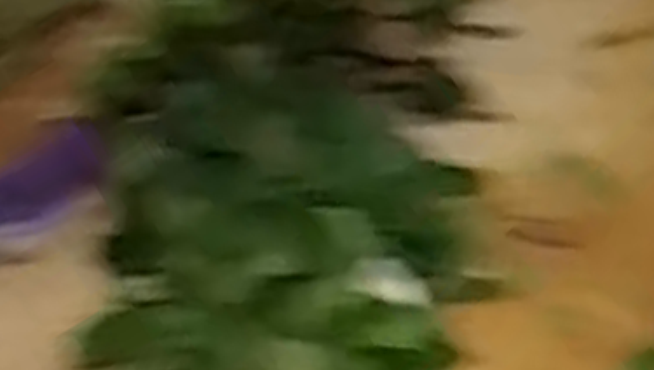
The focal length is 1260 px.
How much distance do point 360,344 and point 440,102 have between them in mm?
300

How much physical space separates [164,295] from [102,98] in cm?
27.0

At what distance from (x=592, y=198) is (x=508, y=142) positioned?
0.266ft

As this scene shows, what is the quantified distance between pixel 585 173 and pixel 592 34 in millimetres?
194

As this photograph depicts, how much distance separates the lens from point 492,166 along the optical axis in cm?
97.2

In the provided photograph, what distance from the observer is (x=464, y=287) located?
2.850 feet

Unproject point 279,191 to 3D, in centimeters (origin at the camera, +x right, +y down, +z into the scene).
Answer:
(-3.0, 0.4, 82.4)

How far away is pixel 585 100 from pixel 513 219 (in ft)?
0.56

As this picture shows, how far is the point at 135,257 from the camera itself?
2.878 ft

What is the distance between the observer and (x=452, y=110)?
39.43 inches

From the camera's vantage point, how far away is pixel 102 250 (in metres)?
0.92

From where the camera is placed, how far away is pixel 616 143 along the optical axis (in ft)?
3.30

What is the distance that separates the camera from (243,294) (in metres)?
0.81

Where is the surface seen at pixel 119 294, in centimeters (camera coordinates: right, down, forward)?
(-14.2, 7.5, 87.5)

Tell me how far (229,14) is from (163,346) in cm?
29.7

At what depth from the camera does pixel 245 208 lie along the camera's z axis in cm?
83.3

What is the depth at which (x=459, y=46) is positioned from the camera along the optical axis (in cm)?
109.6

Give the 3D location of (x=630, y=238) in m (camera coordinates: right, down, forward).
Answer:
(0.225, 0.039, 0.920)
